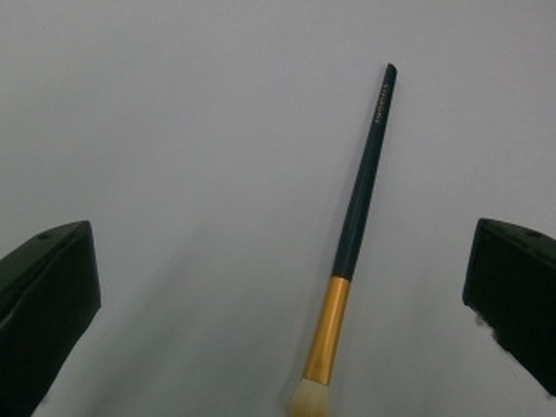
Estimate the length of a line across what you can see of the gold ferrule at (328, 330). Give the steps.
True span: about 3.5 cm
Edges: (315, 382), (341, 279)
Span in the image = sqrt((341 - 315)^2 + (382 - 279)^2) = 106 px
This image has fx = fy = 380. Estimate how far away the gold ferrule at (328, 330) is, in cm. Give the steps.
Distance from the camera = focal length * true span / span in the image = 380 * 3.5 / 106 = 12.5 cm
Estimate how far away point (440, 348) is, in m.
0.134
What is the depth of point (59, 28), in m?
0.171
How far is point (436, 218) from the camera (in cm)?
15.1
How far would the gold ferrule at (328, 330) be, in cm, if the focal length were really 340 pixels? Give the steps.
Distance from the camera = focal length * true span / span in the image = 340 * 3.5 / 106 = 11.2 cm
